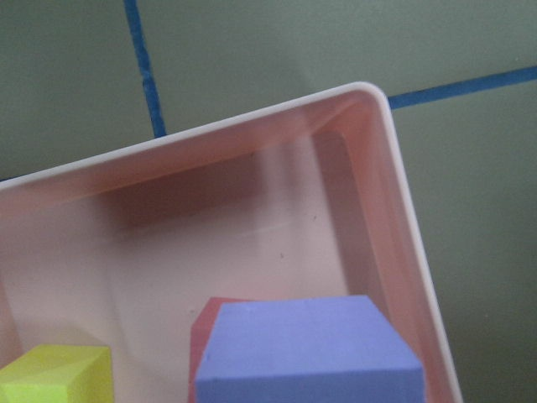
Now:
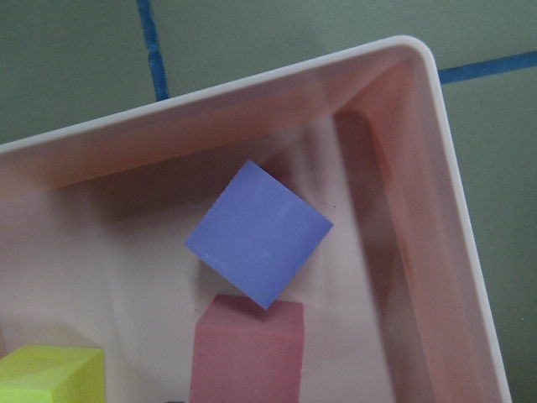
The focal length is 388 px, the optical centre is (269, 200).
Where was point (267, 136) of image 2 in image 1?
[252, 154]
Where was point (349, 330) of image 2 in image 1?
hidden
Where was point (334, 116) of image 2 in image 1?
[312, 136]
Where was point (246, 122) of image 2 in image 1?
[231, 146]
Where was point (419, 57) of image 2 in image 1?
[373, 99]
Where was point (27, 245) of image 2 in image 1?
[38, 255]
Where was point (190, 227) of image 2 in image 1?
[185, 237]
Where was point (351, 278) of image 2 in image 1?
[331, 281]
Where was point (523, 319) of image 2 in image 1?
[484, 315]
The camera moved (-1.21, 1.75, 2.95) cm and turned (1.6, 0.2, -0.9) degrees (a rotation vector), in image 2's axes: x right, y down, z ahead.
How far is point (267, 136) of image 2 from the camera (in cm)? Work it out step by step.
In image 1: (252, 154)
Lens distortion: small
With the camera's turn undone = (252, 154) rotated by (-1.6, -0.2, 0.9) degrees = (251, 165)
Shift in y = 165 - 136 = 29 px
Pixels from centre = 165 - 200 = -35 px
Depth = (focal length * move down - pixels from centre * move ahead) / shift = (388 * 1.75 - (-35) * 2.95) / 29 = (679 - (-103.25)) / 29 = 782.25 / 29 = 27.0 cm
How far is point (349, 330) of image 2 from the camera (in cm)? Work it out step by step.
In image 1: hidden, so can't triangulate
Depth by eye ≈ 27.6 cm
